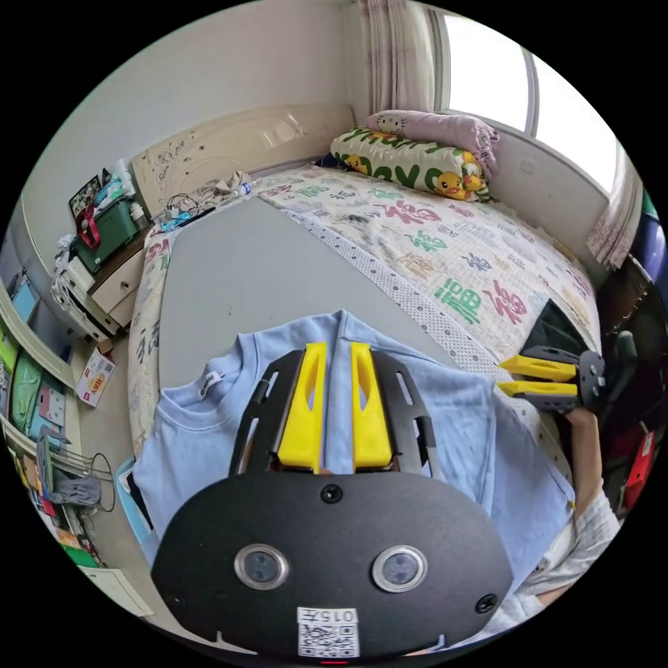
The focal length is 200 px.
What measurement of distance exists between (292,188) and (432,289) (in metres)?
1.233

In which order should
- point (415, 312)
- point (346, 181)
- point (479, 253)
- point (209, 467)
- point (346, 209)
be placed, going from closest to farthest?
point (209, 467) → point (415, 312) → point (479, 253) → point (346, 209) → point (346, 181)

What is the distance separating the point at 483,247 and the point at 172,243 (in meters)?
1.642

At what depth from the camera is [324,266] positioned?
21.42 inches

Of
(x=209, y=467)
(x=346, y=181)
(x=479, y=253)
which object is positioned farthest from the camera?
(x=346, y=181)

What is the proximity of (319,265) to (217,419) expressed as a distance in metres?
0.472

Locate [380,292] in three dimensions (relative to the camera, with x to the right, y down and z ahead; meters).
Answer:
(0.114, -0.119, 0.478)

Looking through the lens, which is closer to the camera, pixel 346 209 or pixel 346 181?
pixel 346 209

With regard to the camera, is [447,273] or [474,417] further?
[447,273]

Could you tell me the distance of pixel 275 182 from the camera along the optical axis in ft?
4.100

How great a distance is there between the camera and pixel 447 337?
401 mm

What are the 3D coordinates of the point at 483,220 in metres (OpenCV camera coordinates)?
(0.845, -0.682, 0.804)

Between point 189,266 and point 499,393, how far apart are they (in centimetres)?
108.9

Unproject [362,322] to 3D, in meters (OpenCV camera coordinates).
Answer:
(0.059, -0.038, 0.426)

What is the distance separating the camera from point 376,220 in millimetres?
707

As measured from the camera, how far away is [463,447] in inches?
10.25

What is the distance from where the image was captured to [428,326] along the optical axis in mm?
417

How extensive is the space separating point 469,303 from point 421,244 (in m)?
0.292

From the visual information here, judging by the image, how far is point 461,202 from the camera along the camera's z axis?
3.169ft

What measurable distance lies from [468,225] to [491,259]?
29.7 cm

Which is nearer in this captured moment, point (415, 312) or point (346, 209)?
point (415, 312)

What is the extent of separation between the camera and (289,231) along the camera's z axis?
690 millimetres

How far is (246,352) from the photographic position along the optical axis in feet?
1.242
